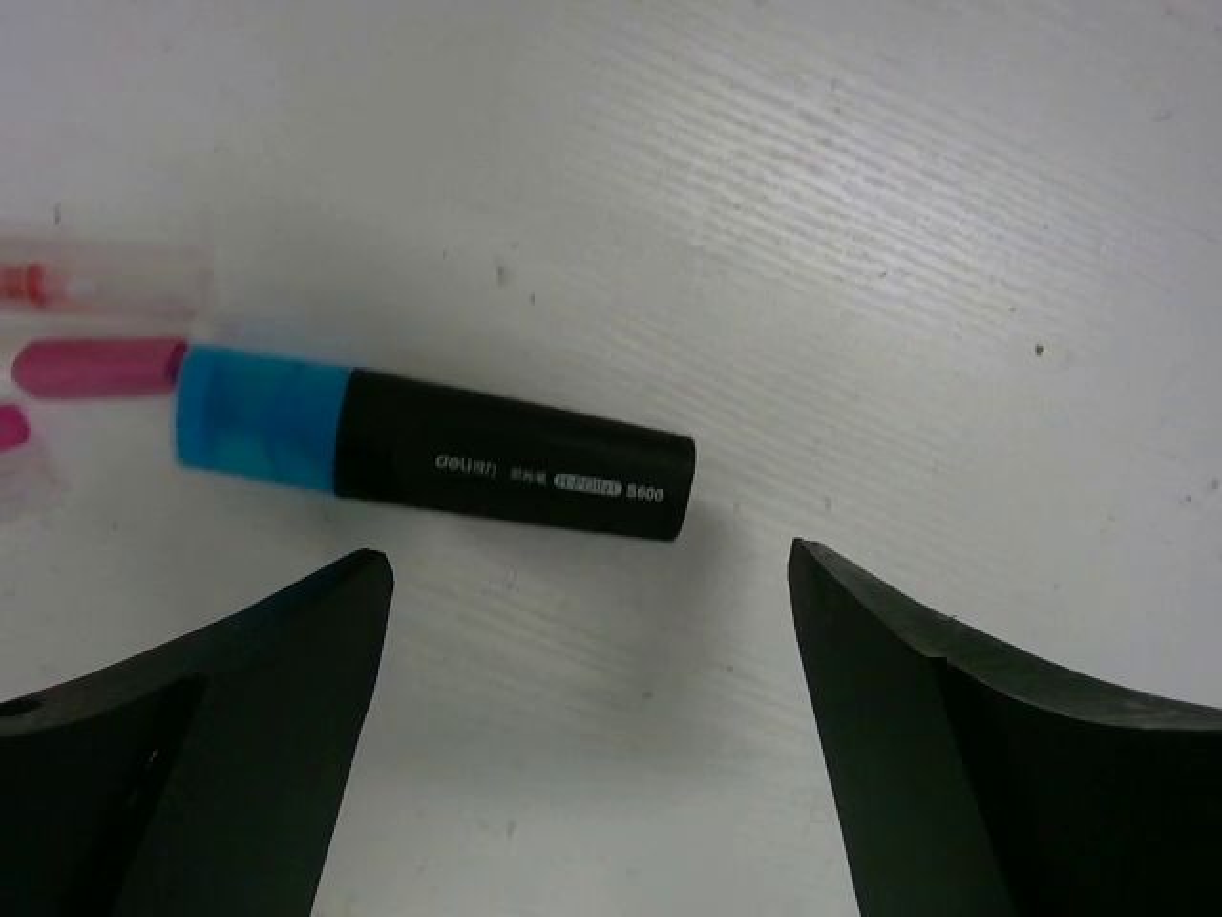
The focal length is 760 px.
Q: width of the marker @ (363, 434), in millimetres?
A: approximately 25 millimeters
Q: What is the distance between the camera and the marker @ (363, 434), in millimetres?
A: approximately 150 millimeters
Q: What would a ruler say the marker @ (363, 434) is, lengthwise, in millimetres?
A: approximately 105 millimeters
